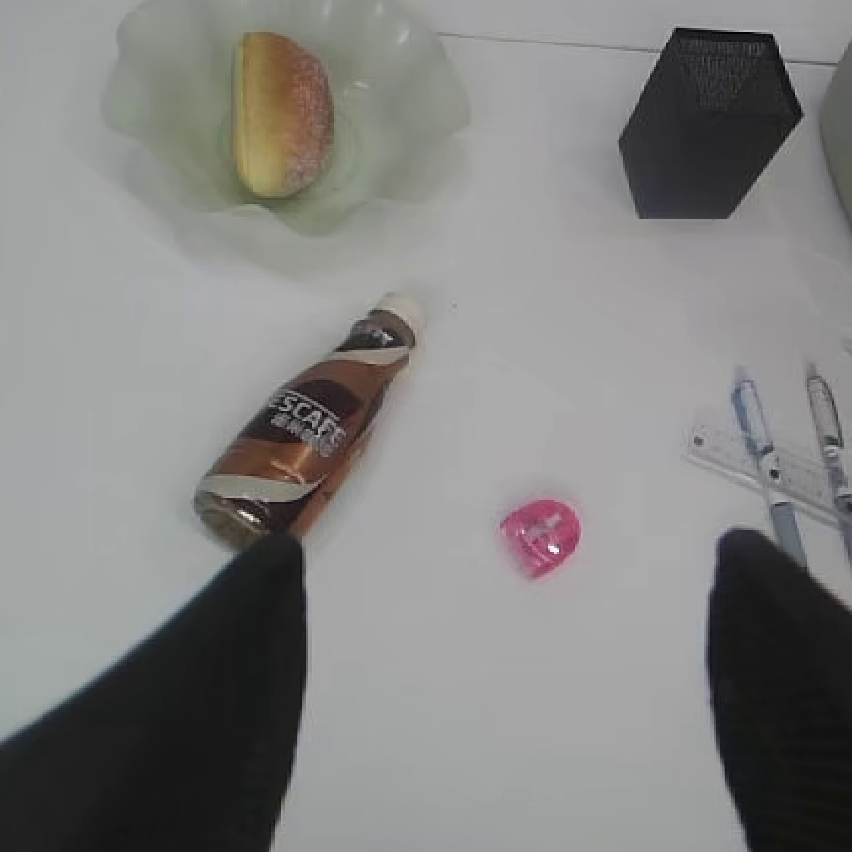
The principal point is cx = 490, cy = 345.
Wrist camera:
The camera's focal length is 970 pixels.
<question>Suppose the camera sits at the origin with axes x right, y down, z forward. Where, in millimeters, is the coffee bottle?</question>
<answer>(-99, 57, 477)</answer>
